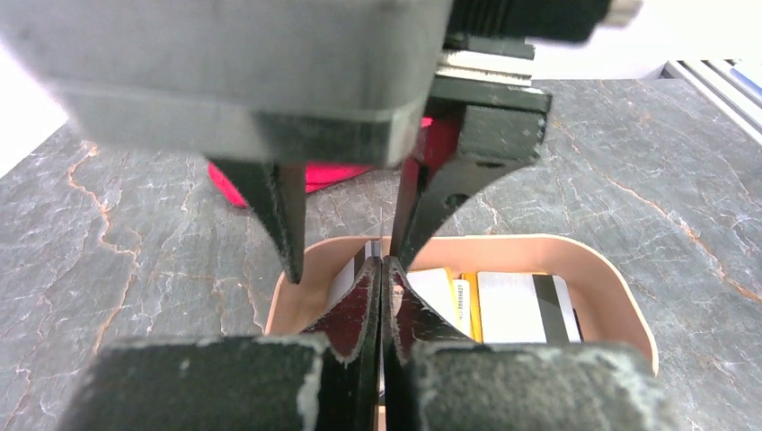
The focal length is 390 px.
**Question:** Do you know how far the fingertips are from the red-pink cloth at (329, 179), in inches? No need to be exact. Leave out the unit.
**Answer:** 7

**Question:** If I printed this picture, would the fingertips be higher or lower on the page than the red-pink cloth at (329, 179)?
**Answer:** lower

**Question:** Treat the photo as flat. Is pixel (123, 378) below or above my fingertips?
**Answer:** below

